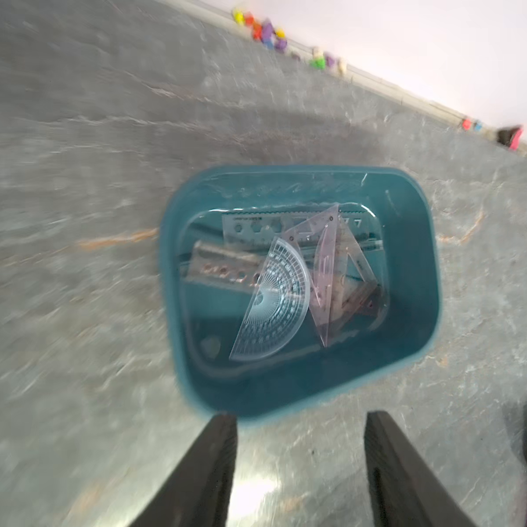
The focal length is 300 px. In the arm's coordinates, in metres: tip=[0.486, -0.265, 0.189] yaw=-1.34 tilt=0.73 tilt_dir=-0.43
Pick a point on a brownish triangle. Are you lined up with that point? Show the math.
Brownish triangle: at (326, 273)
Spot straight below the gripper: (195, 342)
Gap right in the picture ≈ 0.128 m
Gap up in the picture ≈ 0.055 m
Picture right, in the arm's axes = (cos(yaw), sin(yaw)) = (cos(-1.34), sin(-1.34)) = (0.229, -0.973)
Picture up, in the arm's axes = (-sin(yaw), cos(yaw)) = (0.973, 0.229)
Move = gap right × picture right + gap up × picture up = 0.128 × (0.229, -0.973) + 0.055 × (0.973, 0.229) = (0.083, -0.112) m
Target = tip + move = (0.486, -0.265) + (0.083, -0.112) = (0.569, -0.377) m
Distance to move = √(0.083² + (-0.112)²) = 0.139 m
Lined up (within 0.02 m)? 0.139 ≥ 0.02, so no
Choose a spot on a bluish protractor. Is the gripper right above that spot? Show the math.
Bluish protractor: at (277, 301)
Spot straight below the gripper: (195, 342)
Gap right in the picture ≈ 0.074 m
Gap up in the picture ≈ 0.029 m
Picture right, in the arm's axes = (cos(yaw), sin(yaw)) = (cos(-1.34), sin(-1.34)) = (0.229, -0.973)
Picture up, in the arm's axes = (-sin(yaw), cos(yaw)) = (0.973, 0.229)
Move = gap right × picture right + gap up × picture up = 0.074 × (0.229, -0.973) + 0.029 × (0.973, 0.229) = (0.045, -0.065) m
Target = tip + move = (0.486, -0.265) + (0.045, -0.065) = (0.531, -0.330) m
Distance to move = √(0.045² + (-0.065)²) = 0.079 m
Lined up (within 0.02 m)? 0.079 ≥ 0.02, so no
